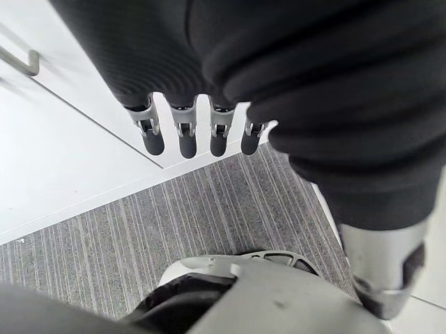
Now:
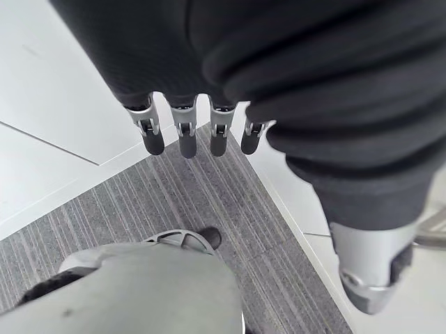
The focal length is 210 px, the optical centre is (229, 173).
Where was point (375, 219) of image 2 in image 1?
on the gripper
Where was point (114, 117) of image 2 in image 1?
hidden
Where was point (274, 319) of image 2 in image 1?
out of view
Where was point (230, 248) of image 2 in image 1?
hidden
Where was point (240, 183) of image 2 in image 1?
[299, 208]
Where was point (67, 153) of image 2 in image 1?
[141, 155]
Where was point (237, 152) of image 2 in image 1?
hidden
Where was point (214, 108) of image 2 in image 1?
on the gripper
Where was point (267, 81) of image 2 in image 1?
on the gripper
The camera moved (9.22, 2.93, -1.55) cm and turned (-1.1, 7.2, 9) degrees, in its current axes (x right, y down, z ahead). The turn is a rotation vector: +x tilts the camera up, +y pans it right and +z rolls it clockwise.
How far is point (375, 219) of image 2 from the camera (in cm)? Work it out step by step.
Same point in image 1: it moves with the camera, so can't triangulate
Depth by eye ≈ 6.6 cm
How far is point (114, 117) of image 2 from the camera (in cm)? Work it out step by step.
Same point in image 1: hidden, so can't triangulate
Depth by eye ≈ 42.7 cm
